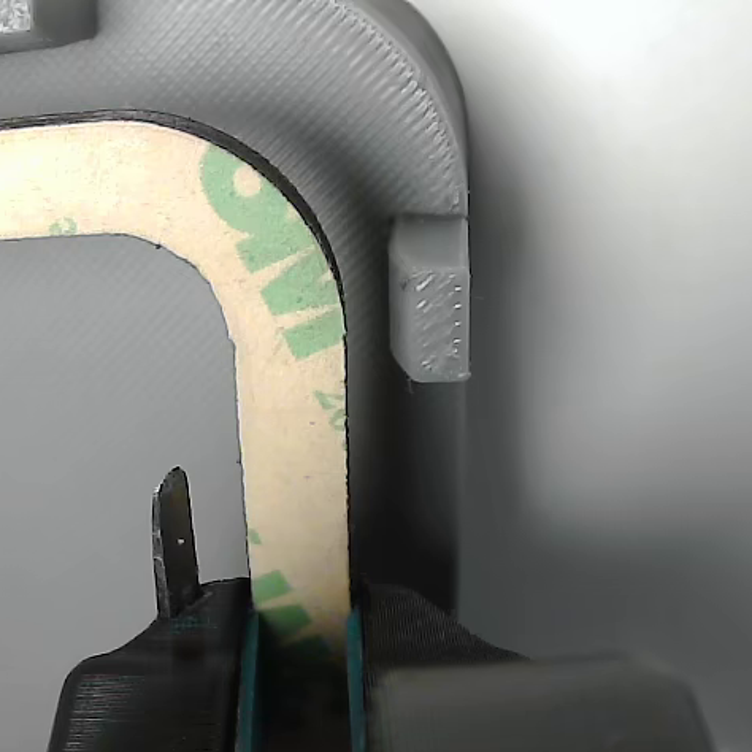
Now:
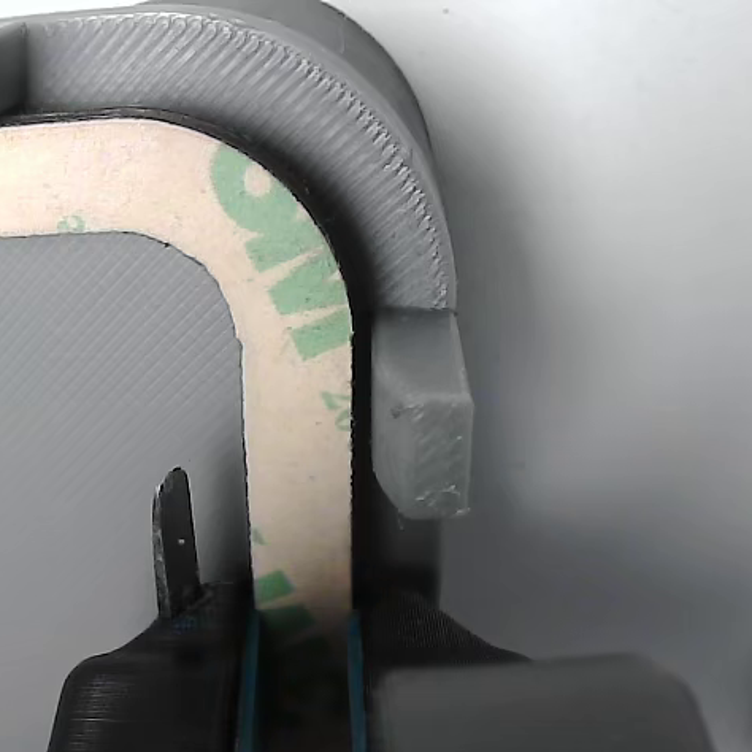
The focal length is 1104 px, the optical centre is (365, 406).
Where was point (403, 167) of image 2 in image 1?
[419, 89]
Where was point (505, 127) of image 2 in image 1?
[531, 86]
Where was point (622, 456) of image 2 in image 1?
[649, 396]
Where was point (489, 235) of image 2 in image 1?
[519, 184]
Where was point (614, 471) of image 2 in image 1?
[642, 411]
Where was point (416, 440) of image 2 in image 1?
[421, 307]
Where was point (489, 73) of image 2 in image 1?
[515, 37]
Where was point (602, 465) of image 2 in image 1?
[630, 405]
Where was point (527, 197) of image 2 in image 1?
[553, 149]
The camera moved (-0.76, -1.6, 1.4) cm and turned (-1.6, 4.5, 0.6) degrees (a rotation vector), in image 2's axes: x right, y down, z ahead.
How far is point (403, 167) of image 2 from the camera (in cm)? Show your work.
In image 1: (419, 89)
Lens distortion: too large to triangulate
Depth by eye ≈ 10.5 cm
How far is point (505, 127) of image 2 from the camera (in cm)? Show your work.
In image 1: (531, 86)
Lens distortion: too large to triangulate
Depth by eye ≈ 15.6 cm
